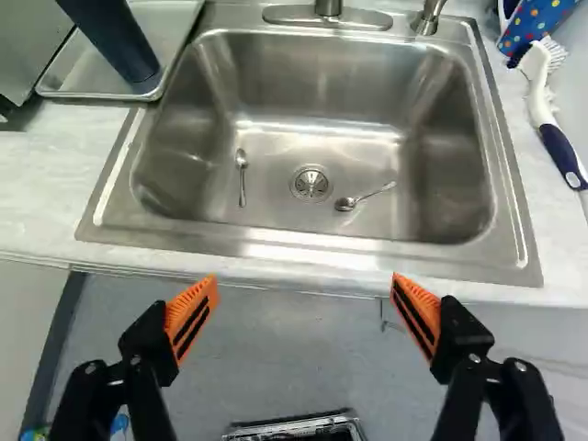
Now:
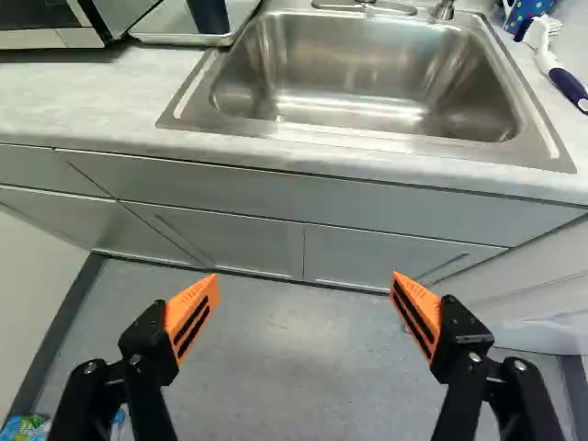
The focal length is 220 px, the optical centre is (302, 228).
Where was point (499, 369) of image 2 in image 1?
on the gripper
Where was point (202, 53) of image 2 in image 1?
[127, 111]
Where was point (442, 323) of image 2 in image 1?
on the gripper
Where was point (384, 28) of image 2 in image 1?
[352, 49]
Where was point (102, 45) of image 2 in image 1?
[4, 120]
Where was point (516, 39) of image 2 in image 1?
[510, 64]
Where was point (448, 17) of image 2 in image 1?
[430, 32]
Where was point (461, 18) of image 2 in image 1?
[447, 29]
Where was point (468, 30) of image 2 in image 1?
[452, 54]
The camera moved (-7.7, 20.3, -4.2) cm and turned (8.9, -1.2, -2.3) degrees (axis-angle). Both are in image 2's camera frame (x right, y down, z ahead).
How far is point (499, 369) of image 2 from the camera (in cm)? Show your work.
In image 1: it moves with the camera, so can't triangulate
Depth by eye ~ 10.2 cm
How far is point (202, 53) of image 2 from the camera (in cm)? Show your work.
In image 1: (127, 111)
Lens distortion: small
With the camera's turn undone = (127, 111) rotated by (-8.9, 1.2, 2.3) degrees = (149, 147)
Parallax in y = 147 - 53 = 94 px
Pixels from centre = 147 - 228 = -81 px
Depth = (focal length * move down - pixels from centre * move ahead) / parallax = (220 * 20.3 - (-81) * (-4.2)) / 94 = (4466 - 340.2) / 94 = 4125.8 / 94 = 43.9 cm
